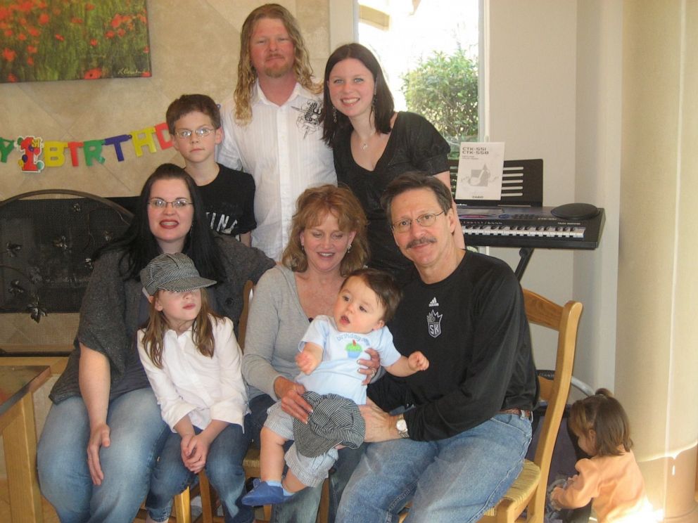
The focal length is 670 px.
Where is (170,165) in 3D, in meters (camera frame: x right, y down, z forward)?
(-0.52, -0.28, 1.96)

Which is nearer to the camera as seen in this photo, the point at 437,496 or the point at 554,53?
the point at 437,496

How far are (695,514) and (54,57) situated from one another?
11.6 feet

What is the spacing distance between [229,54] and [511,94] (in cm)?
142

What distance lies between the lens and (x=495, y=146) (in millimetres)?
2855

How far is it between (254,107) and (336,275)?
808mm

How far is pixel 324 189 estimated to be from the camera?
1.90m

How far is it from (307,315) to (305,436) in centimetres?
39

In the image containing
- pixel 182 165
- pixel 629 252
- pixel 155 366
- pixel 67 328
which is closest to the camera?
pixel 155 366

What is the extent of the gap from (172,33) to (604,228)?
2295 millimetres

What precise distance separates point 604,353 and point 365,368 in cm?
139

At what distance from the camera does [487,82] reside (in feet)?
10.7

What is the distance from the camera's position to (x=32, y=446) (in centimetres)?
173

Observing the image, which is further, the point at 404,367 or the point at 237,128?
the point at 237,128

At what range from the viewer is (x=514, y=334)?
1554 mm

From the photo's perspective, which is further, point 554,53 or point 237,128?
point 554,53

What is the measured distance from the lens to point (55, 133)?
3.53 metres

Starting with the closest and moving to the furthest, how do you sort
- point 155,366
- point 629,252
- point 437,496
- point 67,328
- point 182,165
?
point 437,496 < point 155,366 < point 629,252 < point 67,328 < point 182,165

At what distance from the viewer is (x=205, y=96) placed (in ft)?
7.37

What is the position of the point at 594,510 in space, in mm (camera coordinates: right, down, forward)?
(805, 816, 2193)

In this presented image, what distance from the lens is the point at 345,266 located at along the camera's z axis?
190 centimetres

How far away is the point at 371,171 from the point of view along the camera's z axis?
2.12 m

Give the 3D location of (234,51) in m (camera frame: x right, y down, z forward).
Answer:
(-0.58, -1.06, 3.40)
